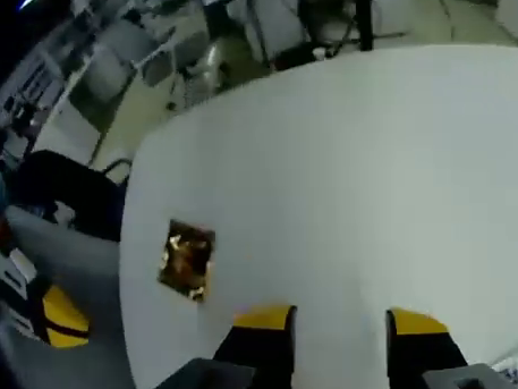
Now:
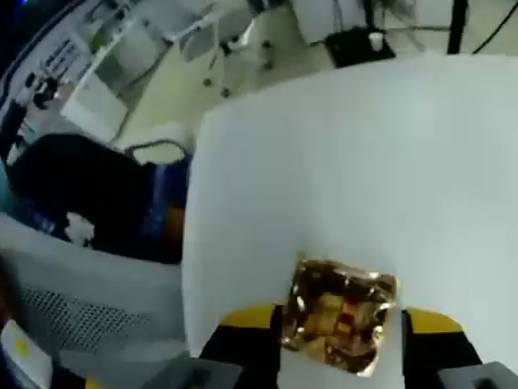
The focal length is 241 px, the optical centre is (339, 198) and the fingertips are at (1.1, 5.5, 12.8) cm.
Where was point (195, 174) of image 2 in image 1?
[132, 183]
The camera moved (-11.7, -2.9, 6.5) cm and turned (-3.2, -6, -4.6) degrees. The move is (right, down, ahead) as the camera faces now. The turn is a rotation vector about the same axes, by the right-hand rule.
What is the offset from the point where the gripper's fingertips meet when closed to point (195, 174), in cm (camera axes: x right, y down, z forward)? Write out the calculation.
In image 1: (132, 183)
Lens distortion: too large to triangulate
Depth ≈ 18.6 cm
Right of the camera ≈ -12.8 cm
Down from the camera ≈ -2.2 cm
Offset = (right, down, depth) − fingertips = (-12.8, -2.2, 18.6) − (1.1, 5.5, 12.8) = (-13.9, -7.7, 5.8) cm
Between the fingers? no
